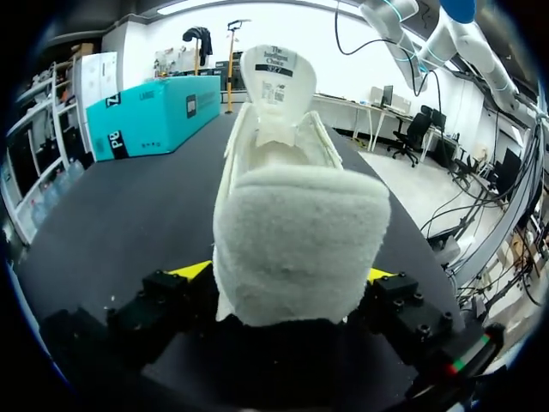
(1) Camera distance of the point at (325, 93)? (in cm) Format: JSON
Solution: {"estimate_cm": 263.7}
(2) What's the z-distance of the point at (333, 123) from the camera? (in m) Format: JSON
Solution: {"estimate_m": 3.015}
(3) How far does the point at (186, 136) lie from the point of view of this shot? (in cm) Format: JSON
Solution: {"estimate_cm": 37.2}
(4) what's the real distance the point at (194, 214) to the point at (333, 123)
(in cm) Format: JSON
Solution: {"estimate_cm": 337.2}
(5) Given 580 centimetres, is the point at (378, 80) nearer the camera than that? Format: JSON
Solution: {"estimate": true}
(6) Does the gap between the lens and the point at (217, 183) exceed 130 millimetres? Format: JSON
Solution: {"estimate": true}
